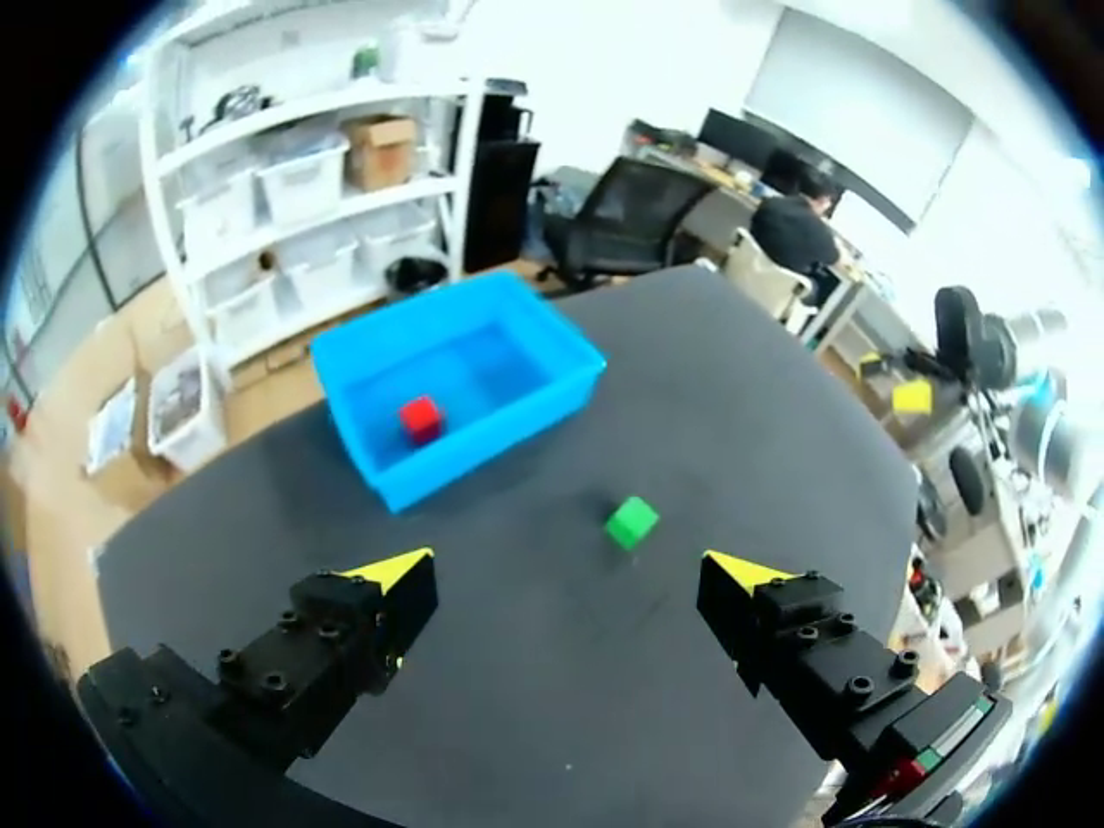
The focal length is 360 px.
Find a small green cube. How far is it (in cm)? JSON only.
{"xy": [633, 518], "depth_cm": 29.0}
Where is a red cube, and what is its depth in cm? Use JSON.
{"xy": [423, 421], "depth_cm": 29.3}
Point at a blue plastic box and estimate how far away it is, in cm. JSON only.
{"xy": [480, 345], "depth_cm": 39.9}
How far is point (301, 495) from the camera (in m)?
0.252
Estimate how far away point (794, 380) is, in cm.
53.2
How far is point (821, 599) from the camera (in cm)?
5.7
